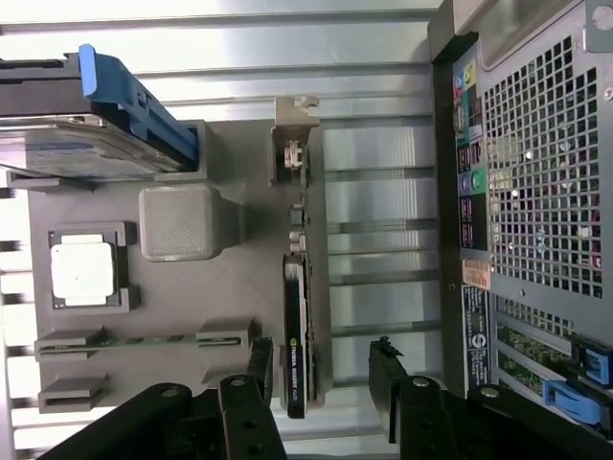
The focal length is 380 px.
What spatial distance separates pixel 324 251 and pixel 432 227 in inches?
3.37

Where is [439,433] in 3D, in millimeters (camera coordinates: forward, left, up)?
(79, -28, -42)

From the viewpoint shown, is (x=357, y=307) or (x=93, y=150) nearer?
(x=93, y=150)

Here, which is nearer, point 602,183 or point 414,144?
point 602,183

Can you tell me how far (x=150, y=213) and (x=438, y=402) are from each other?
11.3cm

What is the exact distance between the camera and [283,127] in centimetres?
16.6

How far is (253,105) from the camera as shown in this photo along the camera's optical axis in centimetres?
28.4

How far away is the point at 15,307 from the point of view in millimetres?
284

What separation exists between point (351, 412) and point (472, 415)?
218 mm

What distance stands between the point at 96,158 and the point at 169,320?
13.6 cm

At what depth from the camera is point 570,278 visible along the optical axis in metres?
0.165

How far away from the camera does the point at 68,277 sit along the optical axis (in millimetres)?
261

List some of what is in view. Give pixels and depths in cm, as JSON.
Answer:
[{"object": "square processor chip", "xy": [84, 270], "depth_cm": 26.1}, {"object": "memory stick", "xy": [134, 340], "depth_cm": 26.5}, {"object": "hard drive", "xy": [77, 145], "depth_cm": 16.1}, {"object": "gpu", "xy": [297, 317], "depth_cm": 20.7}]

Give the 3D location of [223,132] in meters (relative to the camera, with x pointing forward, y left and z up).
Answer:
(0.279, 0.061, 0.075)

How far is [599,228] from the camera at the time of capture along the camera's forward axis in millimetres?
152

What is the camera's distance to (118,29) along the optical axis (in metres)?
0.281

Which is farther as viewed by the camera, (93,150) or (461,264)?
(461,264)

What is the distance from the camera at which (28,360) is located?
28.5 centimetres
